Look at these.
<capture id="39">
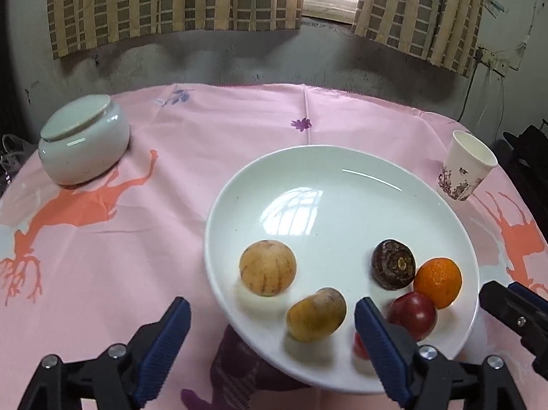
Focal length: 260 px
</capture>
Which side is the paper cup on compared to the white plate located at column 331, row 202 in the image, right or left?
right
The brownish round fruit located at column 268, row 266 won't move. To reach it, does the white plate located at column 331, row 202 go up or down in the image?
down
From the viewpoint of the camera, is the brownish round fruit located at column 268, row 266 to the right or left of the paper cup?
left
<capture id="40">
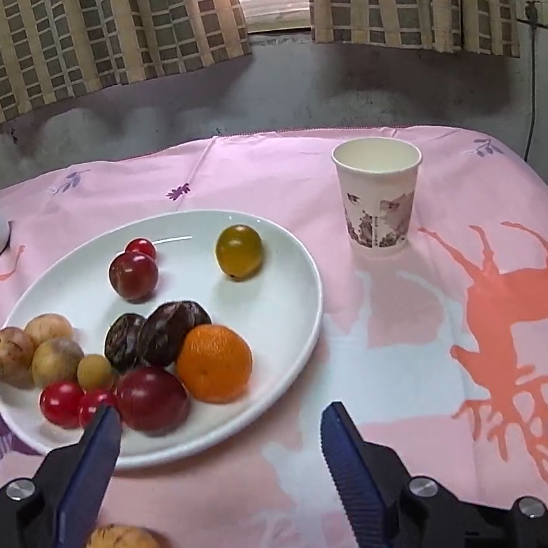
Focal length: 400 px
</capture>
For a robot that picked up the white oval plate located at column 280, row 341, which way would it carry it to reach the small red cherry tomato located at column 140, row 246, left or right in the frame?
left
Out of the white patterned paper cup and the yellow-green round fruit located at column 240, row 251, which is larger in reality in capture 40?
the white patterned paper cup
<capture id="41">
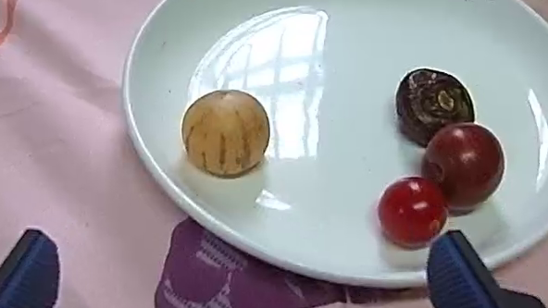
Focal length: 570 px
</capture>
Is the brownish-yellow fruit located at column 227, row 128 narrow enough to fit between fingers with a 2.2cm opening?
no
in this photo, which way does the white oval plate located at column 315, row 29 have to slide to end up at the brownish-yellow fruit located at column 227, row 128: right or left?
left
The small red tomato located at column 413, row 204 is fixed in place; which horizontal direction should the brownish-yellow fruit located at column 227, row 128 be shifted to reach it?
right
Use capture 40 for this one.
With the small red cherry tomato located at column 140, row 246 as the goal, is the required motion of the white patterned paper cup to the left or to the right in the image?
left
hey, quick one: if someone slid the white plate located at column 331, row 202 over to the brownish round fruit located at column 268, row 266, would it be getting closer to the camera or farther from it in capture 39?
closer
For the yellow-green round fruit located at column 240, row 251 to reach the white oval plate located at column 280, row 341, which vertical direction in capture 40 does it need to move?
down
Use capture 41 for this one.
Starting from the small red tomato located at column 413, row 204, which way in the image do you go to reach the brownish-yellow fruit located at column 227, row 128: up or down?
up
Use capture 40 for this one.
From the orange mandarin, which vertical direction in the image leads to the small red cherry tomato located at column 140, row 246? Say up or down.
up
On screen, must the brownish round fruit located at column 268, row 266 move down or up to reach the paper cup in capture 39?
up
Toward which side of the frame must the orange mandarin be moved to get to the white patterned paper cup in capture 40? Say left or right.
right
